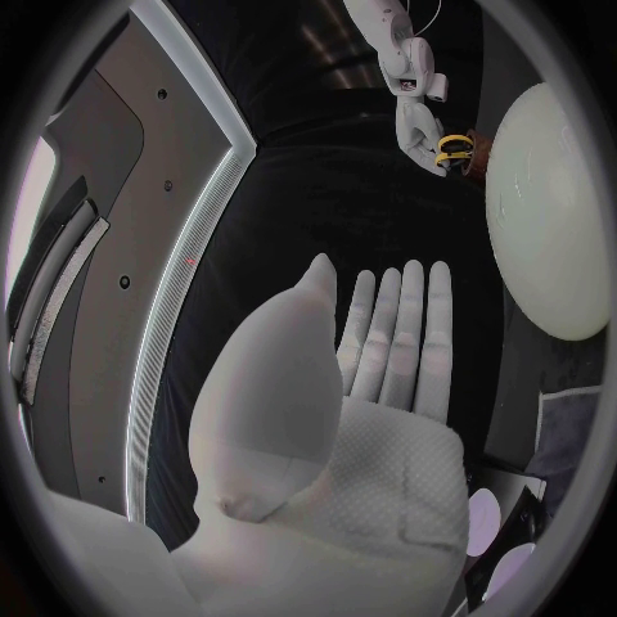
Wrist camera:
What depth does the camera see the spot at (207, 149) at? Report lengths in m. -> 0.981 m
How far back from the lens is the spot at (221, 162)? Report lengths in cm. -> 111.4 cm
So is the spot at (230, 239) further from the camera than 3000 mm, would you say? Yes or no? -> no
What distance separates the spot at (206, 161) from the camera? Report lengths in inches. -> 39.9 in
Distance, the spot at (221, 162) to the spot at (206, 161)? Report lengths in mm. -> 136 mm
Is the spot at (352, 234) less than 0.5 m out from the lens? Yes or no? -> no
